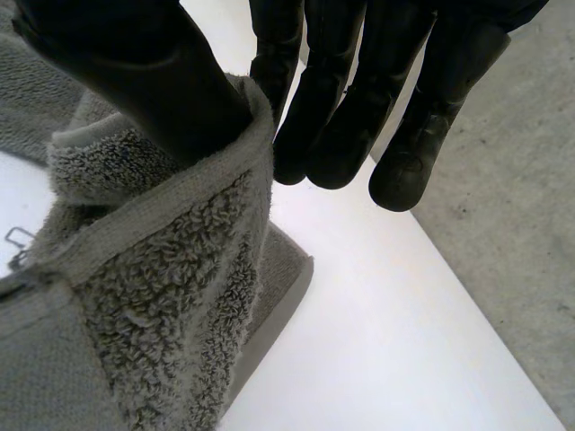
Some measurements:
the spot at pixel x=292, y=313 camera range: 32 centimeters.
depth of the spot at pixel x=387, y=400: 33 centimeters.
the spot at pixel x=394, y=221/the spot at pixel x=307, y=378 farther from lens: The spot at pixel x=394, y=221.
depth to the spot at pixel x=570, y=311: 53 centimeters.
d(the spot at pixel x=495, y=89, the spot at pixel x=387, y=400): 49 centimeters.
